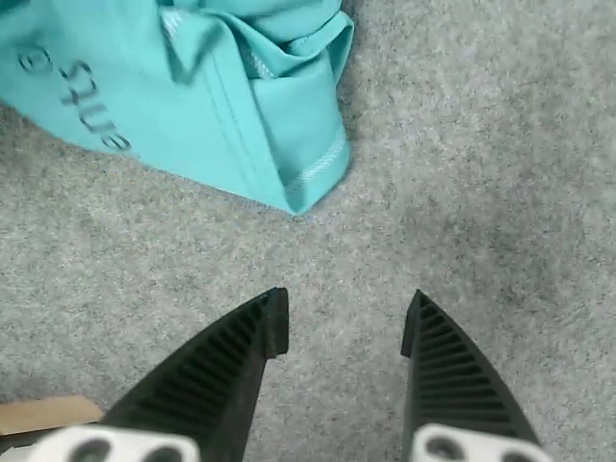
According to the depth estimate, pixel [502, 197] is 9.8 in from the camera.
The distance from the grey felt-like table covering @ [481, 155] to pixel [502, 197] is 1.1 in.
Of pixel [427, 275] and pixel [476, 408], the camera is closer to pixel [476, 408].
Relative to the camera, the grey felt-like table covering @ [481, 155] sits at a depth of 9.5 in.
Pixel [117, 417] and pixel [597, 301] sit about 11.3 in from each other.
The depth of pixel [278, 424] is 10.9 in.
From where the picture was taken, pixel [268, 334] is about 4.7 in away.
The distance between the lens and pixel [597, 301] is 10.7 in.
